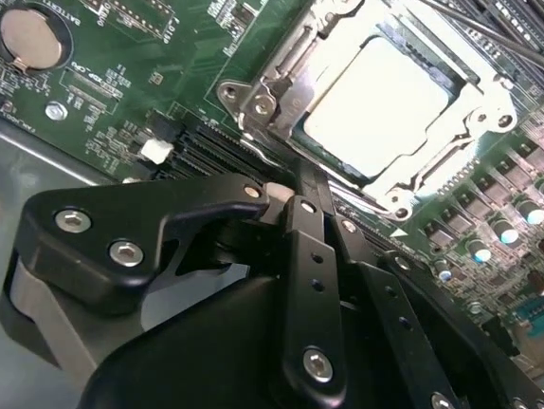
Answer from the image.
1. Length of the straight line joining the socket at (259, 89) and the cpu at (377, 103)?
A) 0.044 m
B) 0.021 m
A)
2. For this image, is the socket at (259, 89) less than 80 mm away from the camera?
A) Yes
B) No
B)
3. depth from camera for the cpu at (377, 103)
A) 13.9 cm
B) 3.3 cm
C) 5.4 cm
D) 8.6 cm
A)
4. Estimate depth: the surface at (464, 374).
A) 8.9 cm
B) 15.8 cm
A)
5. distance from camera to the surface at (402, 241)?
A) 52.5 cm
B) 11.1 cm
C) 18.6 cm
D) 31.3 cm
C)
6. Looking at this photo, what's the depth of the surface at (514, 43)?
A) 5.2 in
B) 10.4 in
A)
